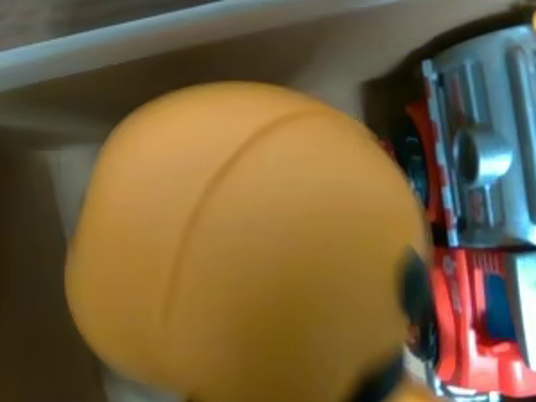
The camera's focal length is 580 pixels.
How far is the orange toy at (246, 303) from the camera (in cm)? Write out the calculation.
True size ≈ 5.1 cm
Edges: (79, 226), (398, 373)
Size in the image = √((398 - 79)² + (373 - 226)²) = 351 px
Depth = focal length · true size / size in the image = 580 · 5.1 / 351 = 8.4 cm
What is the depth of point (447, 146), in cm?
14.3
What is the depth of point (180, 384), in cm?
8.0
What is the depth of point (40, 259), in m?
0.159
